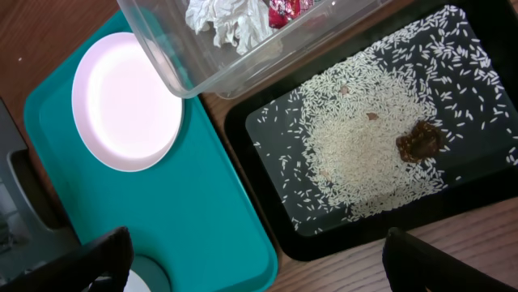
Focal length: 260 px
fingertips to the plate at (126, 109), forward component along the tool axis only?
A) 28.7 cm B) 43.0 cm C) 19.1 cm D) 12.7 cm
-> A
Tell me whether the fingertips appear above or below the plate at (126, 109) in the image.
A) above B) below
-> B
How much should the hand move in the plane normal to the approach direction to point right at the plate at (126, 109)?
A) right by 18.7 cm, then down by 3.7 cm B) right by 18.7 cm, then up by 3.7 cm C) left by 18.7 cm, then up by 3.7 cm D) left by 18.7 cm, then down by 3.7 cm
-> D
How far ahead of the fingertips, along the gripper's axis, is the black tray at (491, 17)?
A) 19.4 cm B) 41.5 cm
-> A
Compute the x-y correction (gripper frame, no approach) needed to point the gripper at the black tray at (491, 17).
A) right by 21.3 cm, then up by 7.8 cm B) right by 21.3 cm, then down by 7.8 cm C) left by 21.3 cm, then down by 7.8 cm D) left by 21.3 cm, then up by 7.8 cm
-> A
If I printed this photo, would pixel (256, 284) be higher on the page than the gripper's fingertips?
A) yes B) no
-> B
